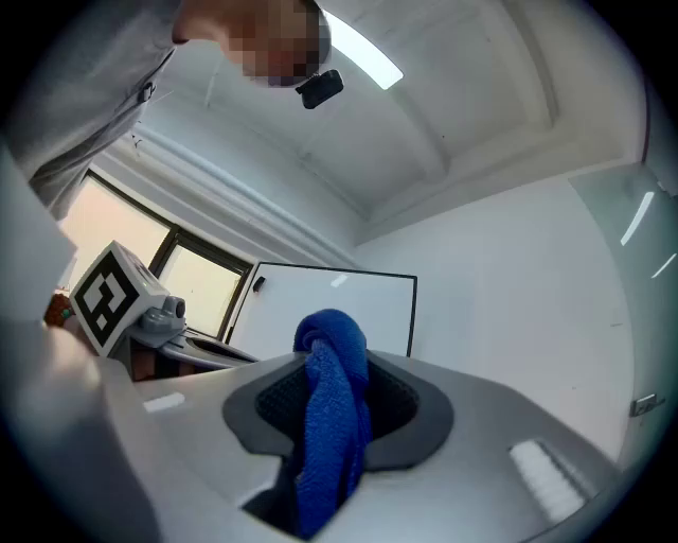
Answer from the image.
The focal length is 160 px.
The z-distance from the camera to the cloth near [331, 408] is 0.06m.
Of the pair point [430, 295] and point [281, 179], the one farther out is point [281, 179].
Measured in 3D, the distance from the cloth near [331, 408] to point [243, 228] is 1.76m.
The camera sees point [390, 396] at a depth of 0.07m.
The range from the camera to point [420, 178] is 1.88m.
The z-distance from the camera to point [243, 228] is 1.46m.
